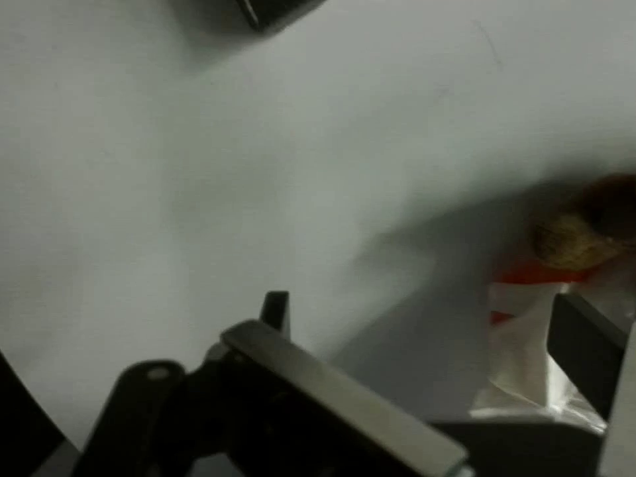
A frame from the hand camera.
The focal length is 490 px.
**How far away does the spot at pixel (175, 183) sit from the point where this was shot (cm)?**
39.3 centimeters

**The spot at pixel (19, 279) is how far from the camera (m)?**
0.483 meters

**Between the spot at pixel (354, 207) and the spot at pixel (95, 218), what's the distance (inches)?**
9.1 inches

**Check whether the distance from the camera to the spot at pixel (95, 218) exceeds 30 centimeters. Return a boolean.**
true

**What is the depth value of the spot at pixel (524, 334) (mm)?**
296 millimeters

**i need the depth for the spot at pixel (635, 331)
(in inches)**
4.8 inches

